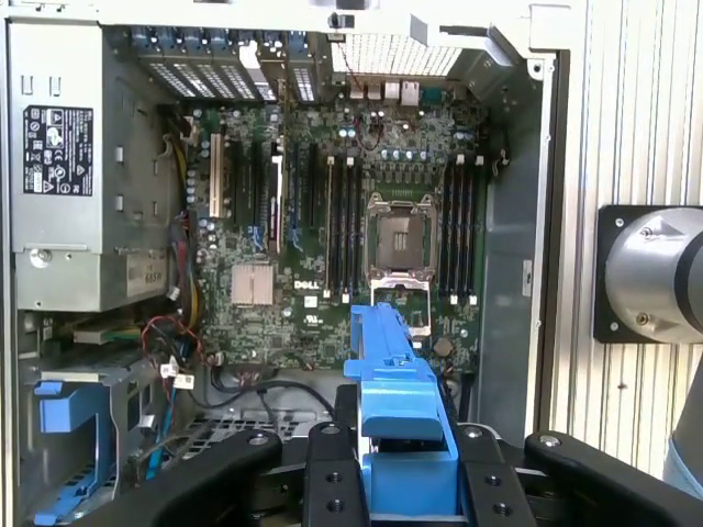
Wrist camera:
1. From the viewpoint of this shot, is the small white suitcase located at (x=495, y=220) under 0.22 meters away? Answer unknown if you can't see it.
unknown
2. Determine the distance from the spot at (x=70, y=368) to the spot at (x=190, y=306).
Approximately 0.108 meters.
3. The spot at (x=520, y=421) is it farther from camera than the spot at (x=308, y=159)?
No.
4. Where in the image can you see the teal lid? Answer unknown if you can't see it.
unknown
